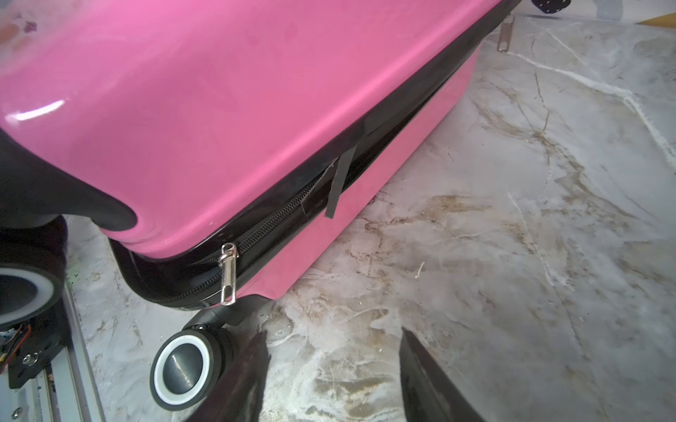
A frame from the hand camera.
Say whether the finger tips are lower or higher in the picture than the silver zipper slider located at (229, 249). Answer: In the picture, the finger tips appear lower than the silver zipper slider located at (229, 249).
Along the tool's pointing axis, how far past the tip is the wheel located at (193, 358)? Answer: It's 6.3 cm.
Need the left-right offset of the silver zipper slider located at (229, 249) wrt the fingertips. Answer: Something like 6.3 cm to the left.
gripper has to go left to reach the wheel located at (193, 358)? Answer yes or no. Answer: Yes
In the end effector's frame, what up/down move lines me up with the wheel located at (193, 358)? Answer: Move the gripper 10.6 cm down.
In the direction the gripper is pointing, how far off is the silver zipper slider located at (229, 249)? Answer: 5.4 cm.
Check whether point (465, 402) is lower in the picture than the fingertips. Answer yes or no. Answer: Yes.
